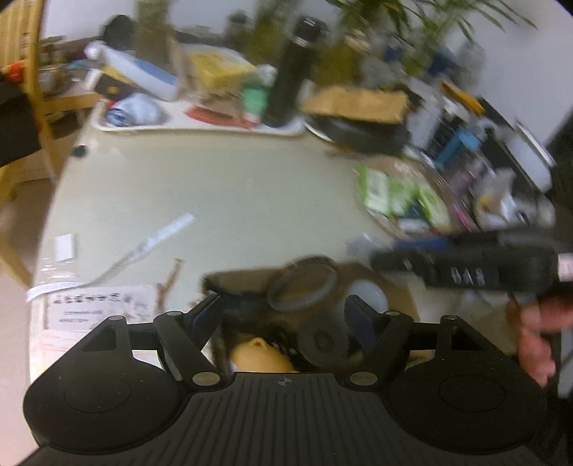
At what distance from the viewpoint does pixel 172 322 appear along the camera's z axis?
0.094 metres

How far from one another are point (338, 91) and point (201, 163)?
1.016ft

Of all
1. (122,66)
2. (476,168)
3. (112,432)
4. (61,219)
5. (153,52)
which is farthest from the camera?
(476,168)

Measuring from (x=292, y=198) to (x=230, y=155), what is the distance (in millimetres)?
133

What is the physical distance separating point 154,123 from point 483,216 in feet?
2.391

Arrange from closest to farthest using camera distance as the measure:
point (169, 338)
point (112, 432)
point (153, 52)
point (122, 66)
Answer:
point (112, 432) → point (169, 338) → point (122, 66) → point (153, 52)

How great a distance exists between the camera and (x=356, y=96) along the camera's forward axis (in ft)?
1.571

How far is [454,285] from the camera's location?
0.132 metres

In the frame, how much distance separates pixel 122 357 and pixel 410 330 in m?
0.098

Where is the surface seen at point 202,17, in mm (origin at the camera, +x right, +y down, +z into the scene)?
(-302, -817, 690)

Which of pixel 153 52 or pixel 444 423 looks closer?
pixel 444 423

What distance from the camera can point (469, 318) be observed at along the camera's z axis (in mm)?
401

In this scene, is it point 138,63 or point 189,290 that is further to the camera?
point 138,63

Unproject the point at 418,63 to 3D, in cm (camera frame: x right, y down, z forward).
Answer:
(40.0, -52.4, 59.2)

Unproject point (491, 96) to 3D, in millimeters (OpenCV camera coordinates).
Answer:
(1090, -751, 926)

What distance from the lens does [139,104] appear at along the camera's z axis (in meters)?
0.378

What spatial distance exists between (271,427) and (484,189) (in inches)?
29.58

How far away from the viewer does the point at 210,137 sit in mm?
447

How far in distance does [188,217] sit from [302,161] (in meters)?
0.248

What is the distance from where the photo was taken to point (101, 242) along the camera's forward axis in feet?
0.928

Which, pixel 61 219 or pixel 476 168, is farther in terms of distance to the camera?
pixel 476 168

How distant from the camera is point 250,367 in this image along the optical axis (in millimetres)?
220

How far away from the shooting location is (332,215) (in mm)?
433
